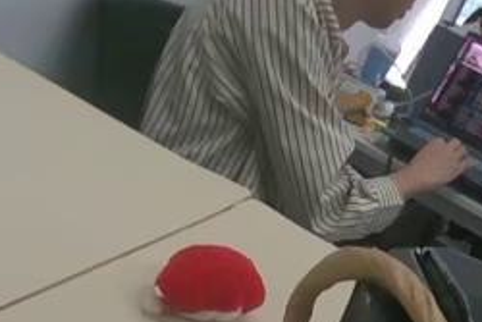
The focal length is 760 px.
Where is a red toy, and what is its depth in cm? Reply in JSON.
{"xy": [207, 280], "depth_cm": 49.4}
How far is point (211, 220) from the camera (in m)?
0.699
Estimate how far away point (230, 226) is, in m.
0.704
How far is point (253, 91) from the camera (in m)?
1.062
